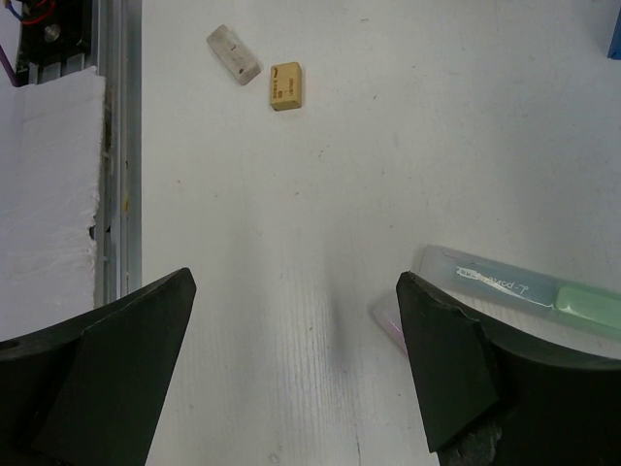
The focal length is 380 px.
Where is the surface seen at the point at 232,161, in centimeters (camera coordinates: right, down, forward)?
(-6.1, -6.0, 29.6)

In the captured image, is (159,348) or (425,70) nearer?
(159,348)

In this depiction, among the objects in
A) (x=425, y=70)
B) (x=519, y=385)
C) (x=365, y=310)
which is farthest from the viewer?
(x=425, y=70)

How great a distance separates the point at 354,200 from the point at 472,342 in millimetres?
185

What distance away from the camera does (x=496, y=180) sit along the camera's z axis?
239mm

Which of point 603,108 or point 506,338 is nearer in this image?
point 506,338

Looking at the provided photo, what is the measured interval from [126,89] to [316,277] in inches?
10.13

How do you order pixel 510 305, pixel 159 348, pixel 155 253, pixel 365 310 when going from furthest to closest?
pixel 155 253, pixel 365 310, pixel 510 305, pixel 159 348

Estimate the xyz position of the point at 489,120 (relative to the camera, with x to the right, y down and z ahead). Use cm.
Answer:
(11.7, -7.7, 24.7)

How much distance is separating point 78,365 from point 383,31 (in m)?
0.29

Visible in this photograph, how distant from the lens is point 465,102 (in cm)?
25.5

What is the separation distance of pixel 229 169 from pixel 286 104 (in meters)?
0.07

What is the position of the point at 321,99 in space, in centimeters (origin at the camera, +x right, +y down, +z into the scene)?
(0.8, -10.5, 28.6)

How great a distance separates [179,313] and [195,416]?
0.16m

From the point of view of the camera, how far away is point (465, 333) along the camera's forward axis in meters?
0.09

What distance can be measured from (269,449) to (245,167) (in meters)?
0.20

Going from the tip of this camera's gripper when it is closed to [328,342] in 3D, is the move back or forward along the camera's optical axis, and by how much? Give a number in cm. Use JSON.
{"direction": "forward", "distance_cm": 9.8}

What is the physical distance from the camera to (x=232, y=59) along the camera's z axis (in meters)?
0.31

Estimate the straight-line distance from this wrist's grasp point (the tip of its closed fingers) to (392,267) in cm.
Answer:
11.3

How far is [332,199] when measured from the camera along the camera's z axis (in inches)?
10.51

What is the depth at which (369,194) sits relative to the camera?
260 millimetres

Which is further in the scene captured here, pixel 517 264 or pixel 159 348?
pixel 517 264

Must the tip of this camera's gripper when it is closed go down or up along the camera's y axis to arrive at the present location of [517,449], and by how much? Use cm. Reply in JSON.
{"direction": "down", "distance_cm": 2.2}

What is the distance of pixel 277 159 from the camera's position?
0.29 meters

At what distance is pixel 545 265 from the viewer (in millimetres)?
221

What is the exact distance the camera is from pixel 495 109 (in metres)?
0.25

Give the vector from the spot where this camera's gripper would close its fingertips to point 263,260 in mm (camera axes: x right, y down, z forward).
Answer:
(-28, -1, 123)
